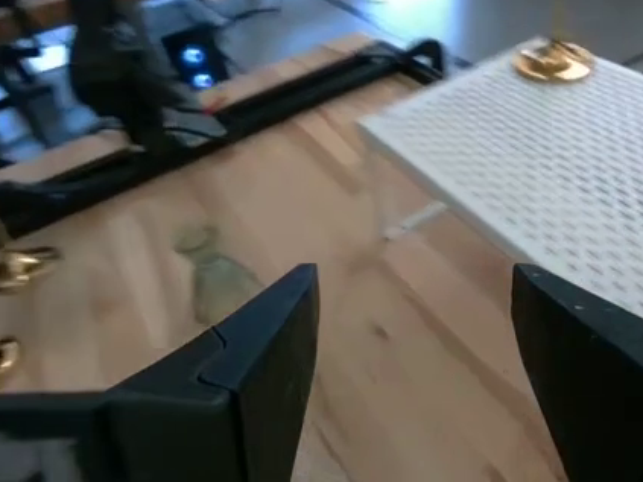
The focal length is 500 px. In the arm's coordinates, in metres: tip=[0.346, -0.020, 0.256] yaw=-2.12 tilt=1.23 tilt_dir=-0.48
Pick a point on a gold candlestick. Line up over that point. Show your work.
Gold candlestick: pixel (555, 61)
Going straight down, the gripper lands: below the picture
Gap right in the picture ~ 0.120 m
Gap up in the picture ~ 0.328 m
Picture right, in the arm's axes = (cos(yaw), sin(yaw)) = (cos(-2.12), sin(-2.12)) = (-0.522, -0.853)
Picture up, in the arm's axes = (-sin(yaw), cos(yaw)) = (0.853, -0.522)
Move = gap right * picture right + gap up * picture up = 0.120 * (-0.522, -0.853) + 0.328 * (0.853, -0.522) = (0.217, -0.274) m
Goal = tip + move = (0.346, -0.020) + (0.217, -0.274) = (0.563, -0.294) m
Length of the move = sqrt(0.217**2 + (-0.274)**2) = 0.350 m
Lined up before the move (within 0.02 m)? 0.350 >= 0.02, so no
